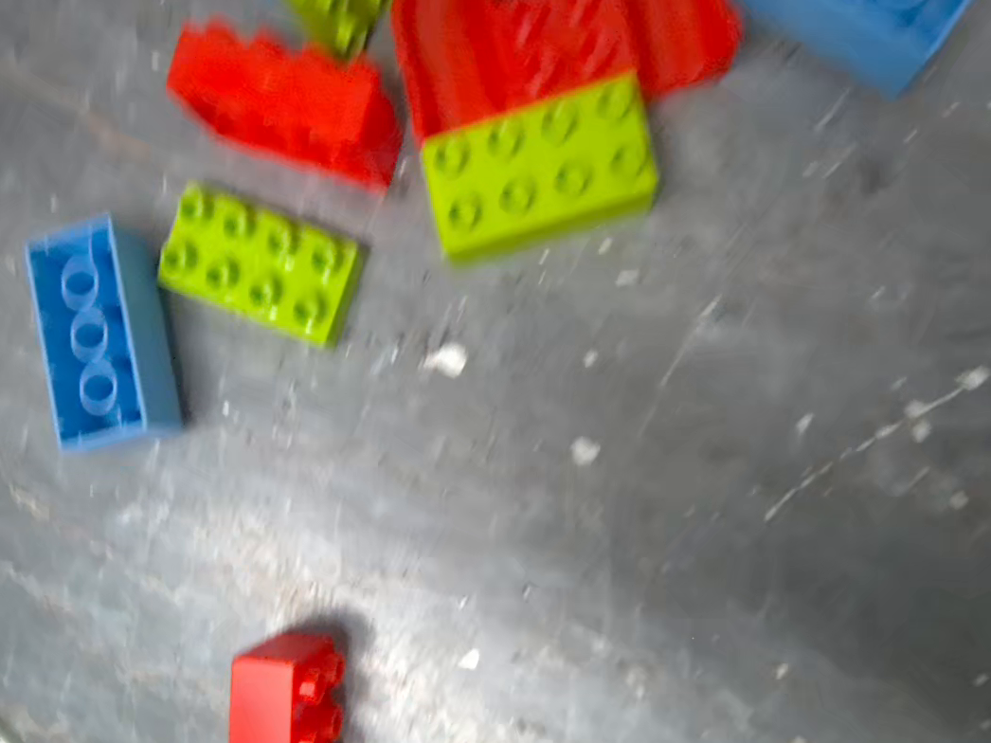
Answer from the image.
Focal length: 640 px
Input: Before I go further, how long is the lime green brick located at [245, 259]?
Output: 0.065 metres
